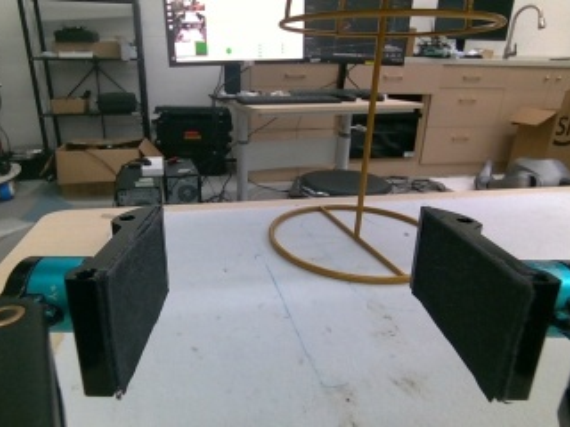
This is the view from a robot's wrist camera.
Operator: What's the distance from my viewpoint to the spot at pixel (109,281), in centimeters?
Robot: ~7 centimeters
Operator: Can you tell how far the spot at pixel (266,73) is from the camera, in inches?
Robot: ~102 inches
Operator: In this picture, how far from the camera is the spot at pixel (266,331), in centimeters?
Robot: ~23 centimeters
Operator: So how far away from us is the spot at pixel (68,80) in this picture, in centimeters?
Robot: ~291 centimeters
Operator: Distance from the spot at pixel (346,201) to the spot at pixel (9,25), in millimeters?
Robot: ~3221 millimeters
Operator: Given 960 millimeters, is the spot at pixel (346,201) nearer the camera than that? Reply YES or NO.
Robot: YES
